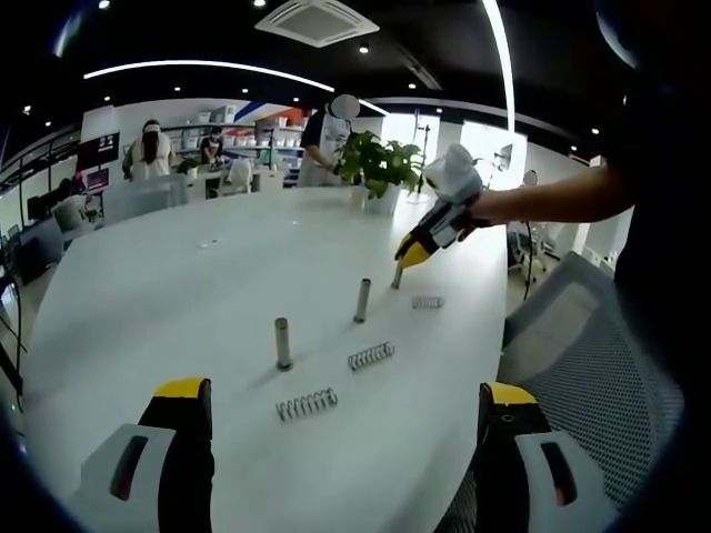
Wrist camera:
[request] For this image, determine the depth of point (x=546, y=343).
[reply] 234 mm
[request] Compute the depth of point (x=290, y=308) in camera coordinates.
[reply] 304 mm
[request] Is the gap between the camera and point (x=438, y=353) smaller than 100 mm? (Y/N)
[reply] N
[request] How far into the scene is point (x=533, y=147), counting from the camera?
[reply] 3098 mm
